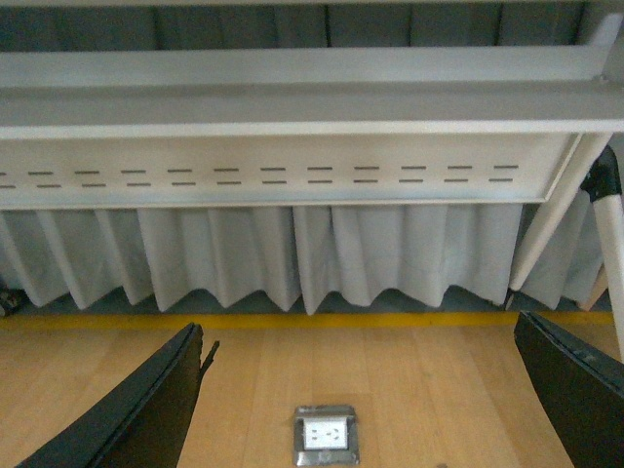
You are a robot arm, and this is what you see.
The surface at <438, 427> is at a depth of 707 mm.
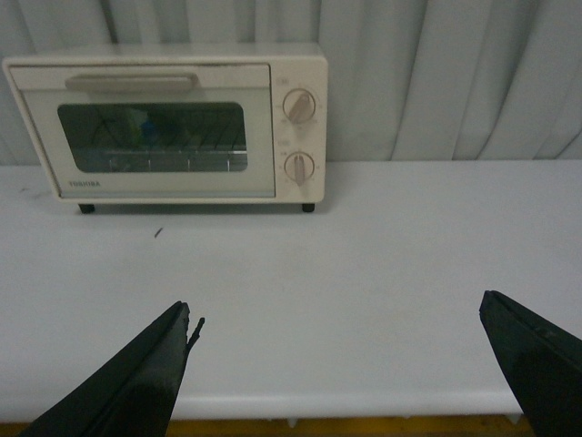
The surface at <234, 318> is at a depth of 369 mm.
